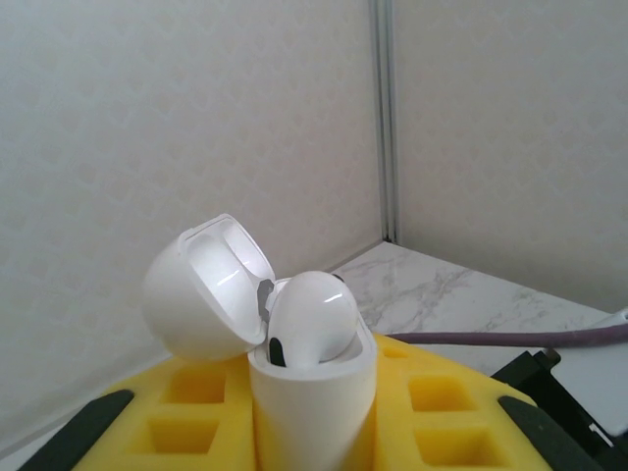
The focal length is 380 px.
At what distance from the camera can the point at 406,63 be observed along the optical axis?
819mm

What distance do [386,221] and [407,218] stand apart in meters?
0.057

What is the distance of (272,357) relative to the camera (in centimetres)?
6.0

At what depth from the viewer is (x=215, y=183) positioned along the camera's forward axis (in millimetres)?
657

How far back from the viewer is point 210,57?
59.3 cm

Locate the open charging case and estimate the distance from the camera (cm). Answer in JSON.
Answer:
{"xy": [312, 412], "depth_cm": 5.5}

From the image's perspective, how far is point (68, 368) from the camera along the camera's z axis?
574mm

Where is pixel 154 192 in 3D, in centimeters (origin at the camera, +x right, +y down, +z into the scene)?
(-24.4, -6.5, 59.1)

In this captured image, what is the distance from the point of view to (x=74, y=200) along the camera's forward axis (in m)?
0.520

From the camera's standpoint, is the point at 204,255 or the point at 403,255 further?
the point at 403,255

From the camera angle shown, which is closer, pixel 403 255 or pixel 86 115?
pixel 86 115

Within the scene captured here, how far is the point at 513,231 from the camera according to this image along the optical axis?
30.52 inches

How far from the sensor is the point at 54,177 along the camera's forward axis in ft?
1.637

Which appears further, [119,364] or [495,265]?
[495,265]

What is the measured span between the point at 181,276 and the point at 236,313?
1.1cm

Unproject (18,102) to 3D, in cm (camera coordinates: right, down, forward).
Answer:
(-35.3, -15.9, 45.5)

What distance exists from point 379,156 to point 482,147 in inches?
9.53

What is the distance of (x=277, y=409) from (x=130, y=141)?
57.7 centimetres
